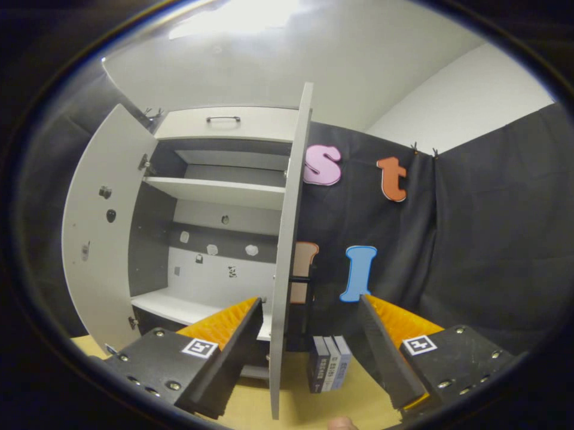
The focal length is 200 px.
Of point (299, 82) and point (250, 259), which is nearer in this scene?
point (250, 259)

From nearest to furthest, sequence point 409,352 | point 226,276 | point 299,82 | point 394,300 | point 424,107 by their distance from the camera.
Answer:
point 409,352 → point 226,276 → point 394,300 → point 424,107 → point 299,82

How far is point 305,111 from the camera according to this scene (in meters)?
0.239

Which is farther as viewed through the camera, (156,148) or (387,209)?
(387,209)

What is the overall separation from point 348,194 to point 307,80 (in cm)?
126.8

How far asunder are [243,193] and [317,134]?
0.597 m

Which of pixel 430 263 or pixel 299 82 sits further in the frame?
pixel 299 82

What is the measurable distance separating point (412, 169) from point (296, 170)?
968 mm

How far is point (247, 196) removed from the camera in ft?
1.790

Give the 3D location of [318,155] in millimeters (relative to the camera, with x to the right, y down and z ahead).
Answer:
(141, -308, 824)

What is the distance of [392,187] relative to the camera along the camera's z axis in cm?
83.8

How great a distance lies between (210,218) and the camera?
0.689m

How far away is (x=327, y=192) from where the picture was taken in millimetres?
826

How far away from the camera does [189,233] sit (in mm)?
675

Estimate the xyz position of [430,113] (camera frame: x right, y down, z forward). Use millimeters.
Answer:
(1017, -868, 912)

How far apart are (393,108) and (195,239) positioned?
1990mm

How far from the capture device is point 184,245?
0.666 meters

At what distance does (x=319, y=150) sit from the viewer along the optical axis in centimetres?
83.0

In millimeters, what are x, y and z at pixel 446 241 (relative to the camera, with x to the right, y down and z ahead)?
(818, 153, 725)

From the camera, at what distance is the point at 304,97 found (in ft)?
0.818

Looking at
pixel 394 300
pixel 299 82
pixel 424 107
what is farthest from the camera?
pixel 299 82

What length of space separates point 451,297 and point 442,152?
940 mm

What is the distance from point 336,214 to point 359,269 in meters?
0.309
